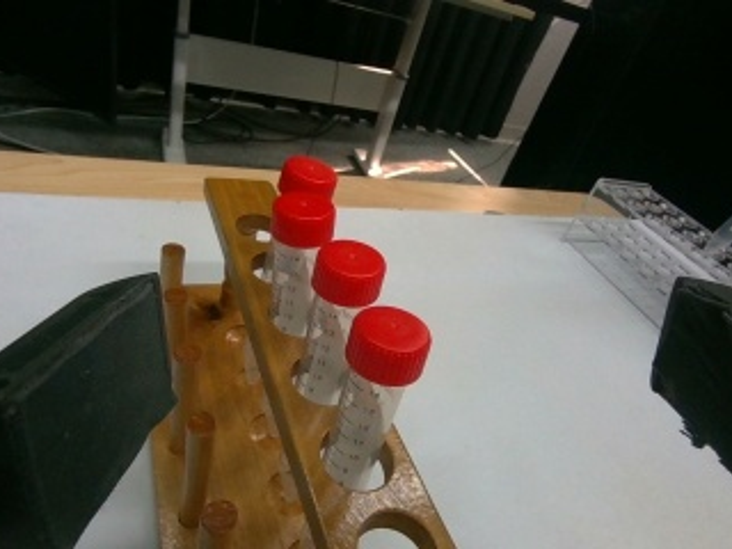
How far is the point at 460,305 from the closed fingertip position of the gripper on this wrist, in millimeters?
273

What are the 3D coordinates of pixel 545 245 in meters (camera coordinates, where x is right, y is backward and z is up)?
(0.181, -0.503, 0.029)

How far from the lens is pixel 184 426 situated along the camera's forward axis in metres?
0.198

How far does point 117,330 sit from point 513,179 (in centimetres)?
173.3

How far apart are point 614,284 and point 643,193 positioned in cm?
10.3

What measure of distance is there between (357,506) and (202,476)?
0.064 metres

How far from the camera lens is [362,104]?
6.050 ft

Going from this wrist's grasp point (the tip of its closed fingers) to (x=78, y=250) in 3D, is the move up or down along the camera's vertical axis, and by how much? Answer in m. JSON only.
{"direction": "up", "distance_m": 0.023}

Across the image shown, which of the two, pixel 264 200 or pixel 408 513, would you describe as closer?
pixel 408 513

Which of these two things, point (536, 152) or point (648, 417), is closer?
point (648, 417)

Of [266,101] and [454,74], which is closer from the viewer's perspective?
[266,101]

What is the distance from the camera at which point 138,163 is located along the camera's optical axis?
1.449ft

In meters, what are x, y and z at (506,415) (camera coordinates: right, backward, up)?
(0.085, -0.301, -0.085)

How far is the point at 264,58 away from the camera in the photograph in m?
1.611

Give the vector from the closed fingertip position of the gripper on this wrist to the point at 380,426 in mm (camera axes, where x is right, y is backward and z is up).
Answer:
(-5, -24, -34)

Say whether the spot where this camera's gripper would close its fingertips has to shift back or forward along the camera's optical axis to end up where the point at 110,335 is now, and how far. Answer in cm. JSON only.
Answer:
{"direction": "back", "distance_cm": 4.4}

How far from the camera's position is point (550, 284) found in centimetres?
44.1

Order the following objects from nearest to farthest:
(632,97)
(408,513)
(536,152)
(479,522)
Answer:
(408,513) → (479,522) → (632,97) → (536,152)

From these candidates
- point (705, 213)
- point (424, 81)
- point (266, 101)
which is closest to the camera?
point (705, 213)

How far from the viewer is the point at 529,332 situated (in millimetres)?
376

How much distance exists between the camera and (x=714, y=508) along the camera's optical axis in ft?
0.950

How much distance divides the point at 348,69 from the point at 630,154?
3.110 feet

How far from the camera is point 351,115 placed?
235.7 cm

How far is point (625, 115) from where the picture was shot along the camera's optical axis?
4.632 ft

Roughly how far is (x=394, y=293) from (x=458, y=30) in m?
2.233

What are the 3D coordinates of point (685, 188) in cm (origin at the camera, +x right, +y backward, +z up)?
(80.0, -124.3, 21.5)

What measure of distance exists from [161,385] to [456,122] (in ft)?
8.725
